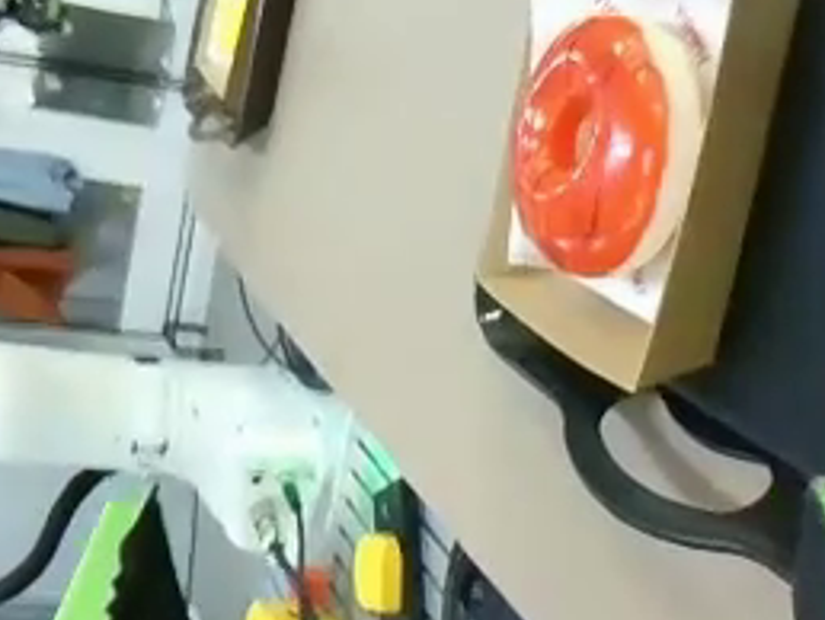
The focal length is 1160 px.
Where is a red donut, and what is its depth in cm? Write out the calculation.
Location: (609, 107)
Opposite edges: (569, 272), (638, 23)
Span in the image = √((638 - 569)² + (272 - 23)²) = 258 px
Actual span ≈ 8.6 cm
Distance = focal length · actual span / span in the image = 1160 · 8.6 / 258 = 38.7 cm
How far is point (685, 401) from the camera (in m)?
0.377
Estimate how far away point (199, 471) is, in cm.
106.7
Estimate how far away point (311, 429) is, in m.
1.084
